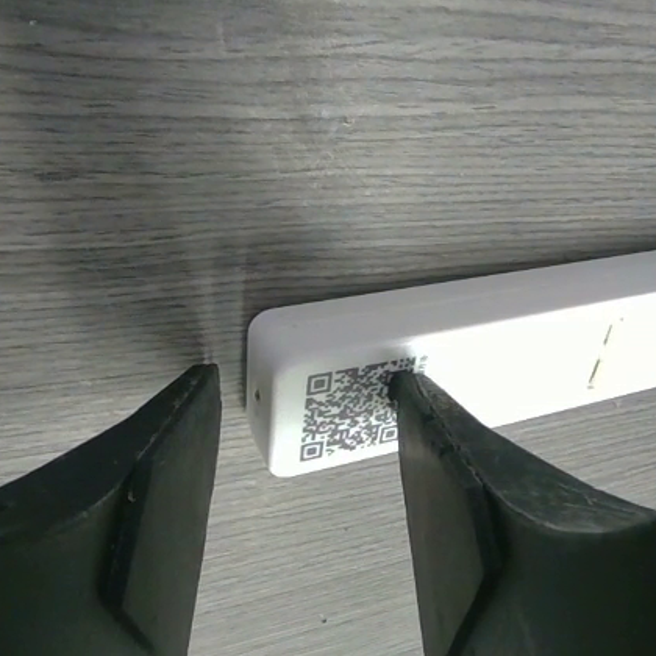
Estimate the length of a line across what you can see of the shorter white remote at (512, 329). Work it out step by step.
True span ≈ 3.7 cm
Edges: (501, 275), (531, 417)
Span in the image = √((531 − 501)² + (417 − 275)²) = 145 px
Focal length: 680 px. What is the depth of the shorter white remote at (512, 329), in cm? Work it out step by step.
Distance from the camera = focal length × true span / span in the image = 680 × 3.7 / 145 = 17.4 cm
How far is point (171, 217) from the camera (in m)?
0.130
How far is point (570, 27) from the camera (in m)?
0.139
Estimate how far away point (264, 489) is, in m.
0.185
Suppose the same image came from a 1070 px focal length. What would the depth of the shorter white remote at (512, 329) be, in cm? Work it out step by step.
Distance from the camera = focal length × true span / span in the image = 1070 × 3.7 / 145 = 27.3 cm
